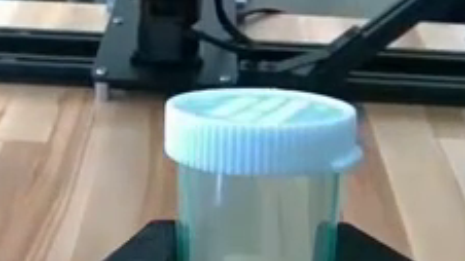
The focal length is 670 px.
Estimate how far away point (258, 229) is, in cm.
9.2
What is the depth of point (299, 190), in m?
0.091
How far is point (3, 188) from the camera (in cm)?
47.0
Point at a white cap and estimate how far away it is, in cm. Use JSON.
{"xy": [252, 132], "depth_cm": 8.9}
